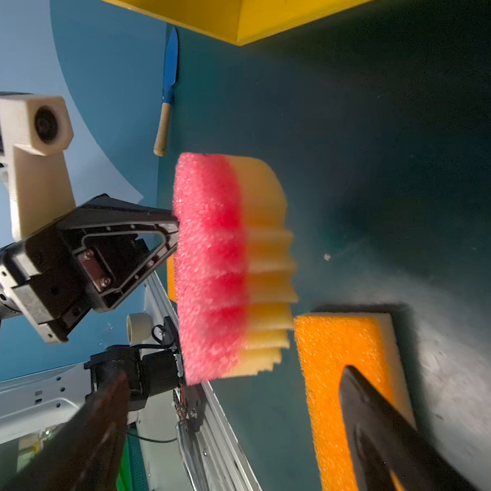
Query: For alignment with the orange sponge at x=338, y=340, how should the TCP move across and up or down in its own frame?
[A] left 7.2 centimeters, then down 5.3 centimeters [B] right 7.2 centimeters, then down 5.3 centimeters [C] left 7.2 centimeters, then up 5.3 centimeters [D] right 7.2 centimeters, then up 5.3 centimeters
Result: B
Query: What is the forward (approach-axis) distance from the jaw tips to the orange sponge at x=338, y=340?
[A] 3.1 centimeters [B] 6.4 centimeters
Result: B
